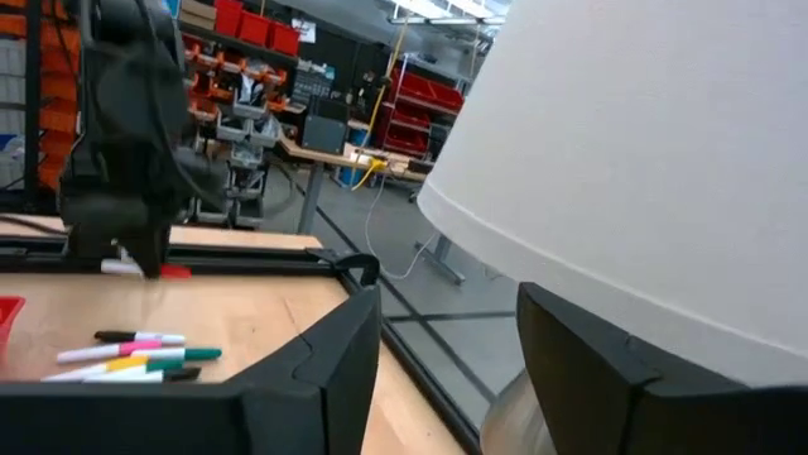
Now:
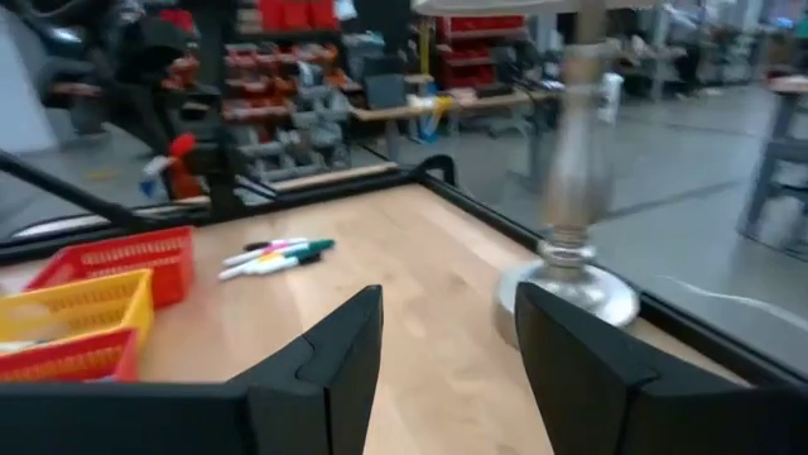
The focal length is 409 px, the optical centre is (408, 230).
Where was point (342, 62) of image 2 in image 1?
[288, 87]
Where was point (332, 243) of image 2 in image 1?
[218, 354]
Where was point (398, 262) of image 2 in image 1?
hidden
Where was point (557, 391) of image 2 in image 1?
on the gripper
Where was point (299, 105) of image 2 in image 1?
[228, 118]
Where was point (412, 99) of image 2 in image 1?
[348, 152]
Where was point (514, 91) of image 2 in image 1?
hidden
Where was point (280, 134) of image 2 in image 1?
[197, 140]
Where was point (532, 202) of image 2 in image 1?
[431, 283]
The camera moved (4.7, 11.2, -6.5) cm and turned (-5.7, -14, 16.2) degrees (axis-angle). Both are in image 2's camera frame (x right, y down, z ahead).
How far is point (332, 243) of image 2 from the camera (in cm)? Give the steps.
In image 1: (218, 354)
Lens distortion: small
With the camera's turn undone = (218, 354) rotated by (5.7, 14, -16.2) degrees = (363, 334)
Disparity in y = 334 − 243 = 91 px
Pixels from centre = 334 − 230 = 104 px
Depth = (focal length × move down − pixels from centre × move ahead) / disparity = (409 × 11.2 − 104 × (-6.5)) / 91 = (4580.8 − (-676)) / 91 = 5256.8 / 91 = 57.8 cm
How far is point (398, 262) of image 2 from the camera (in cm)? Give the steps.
In image 1: hidden, so can't triangulate
Depth ≈ 51.4 cm
